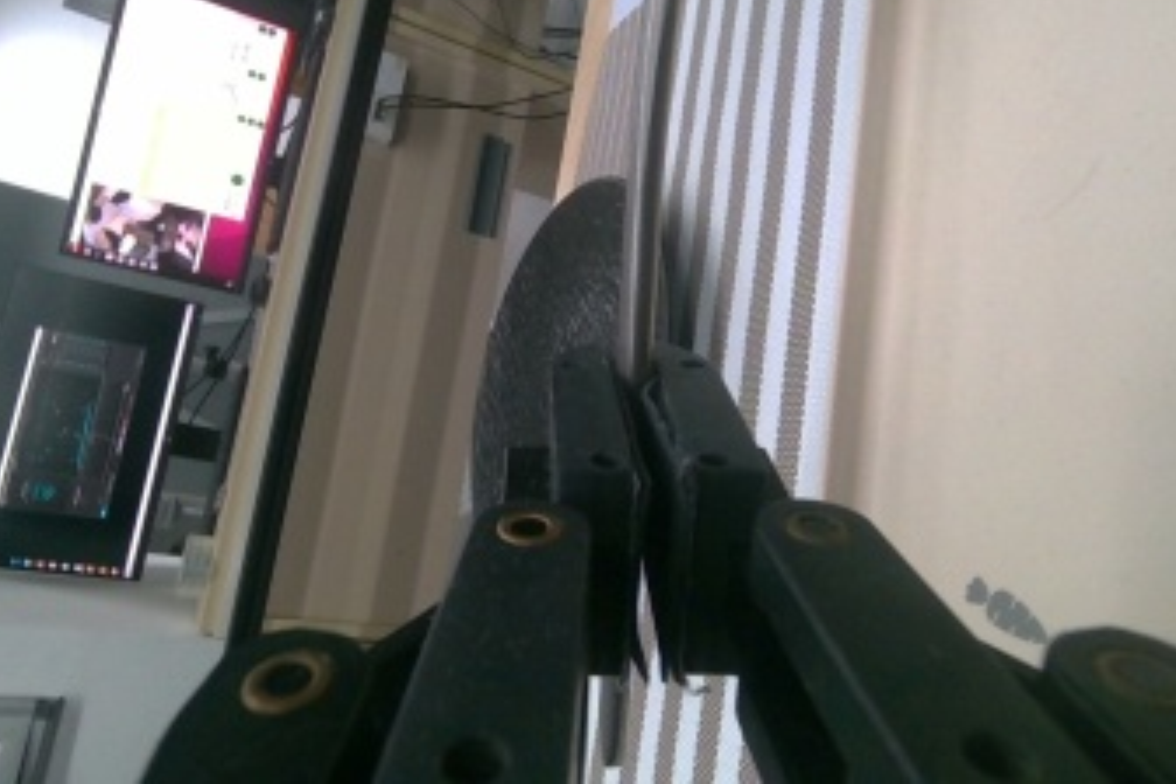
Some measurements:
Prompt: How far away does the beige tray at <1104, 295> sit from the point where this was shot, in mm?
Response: 164 mm

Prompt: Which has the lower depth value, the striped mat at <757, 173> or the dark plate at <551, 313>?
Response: The striped mat

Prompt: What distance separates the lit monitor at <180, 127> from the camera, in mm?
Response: 1581 mm

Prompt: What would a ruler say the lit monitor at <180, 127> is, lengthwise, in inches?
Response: 23 in

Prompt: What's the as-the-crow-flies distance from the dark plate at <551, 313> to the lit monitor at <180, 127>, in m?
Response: 1.47 m

